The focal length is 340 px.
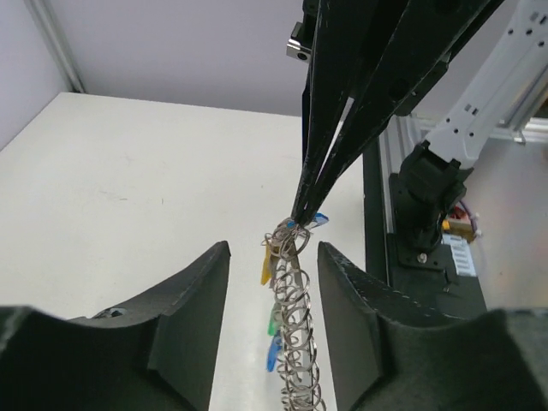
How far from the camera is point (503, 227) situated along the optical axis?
558mm

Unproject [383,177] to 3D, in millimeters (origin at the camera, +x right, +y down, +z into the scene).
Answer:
(199, -62, 626)

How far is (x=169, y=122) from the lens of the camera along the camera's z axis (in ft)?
2.34

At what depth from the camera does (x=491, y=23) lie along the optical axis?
0.61 meters

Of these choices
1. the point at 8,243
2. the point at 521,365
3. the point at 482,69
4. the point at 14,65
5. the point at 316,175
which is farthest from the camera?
the point at 14,65

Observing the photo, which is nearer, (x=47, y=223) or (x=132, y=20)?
(x=47, y=223)

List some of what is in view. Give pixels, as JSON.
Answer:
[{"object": "keyring", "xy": [298, 325]}]

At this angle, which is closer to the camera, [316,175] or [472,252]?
[316,175]

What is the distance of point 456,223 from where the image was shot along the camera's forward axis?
554 millimetres

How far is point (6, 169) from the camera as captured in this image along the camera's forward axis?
0.61m

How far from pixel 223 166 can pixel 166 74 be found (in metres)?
0.31

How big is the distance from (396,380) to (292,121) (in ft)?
2.30

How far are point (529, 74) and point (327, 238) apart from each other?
0.33m

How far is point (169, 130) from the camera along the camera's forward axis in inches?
27.37

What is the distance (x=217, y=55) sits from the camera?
723 mm

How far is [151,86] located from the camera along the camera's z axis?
0.80m

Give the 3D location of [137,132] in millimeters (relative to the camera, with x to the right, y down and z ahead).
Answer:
(-287, -162, 690)

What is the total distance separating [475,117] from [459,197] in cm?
10.8
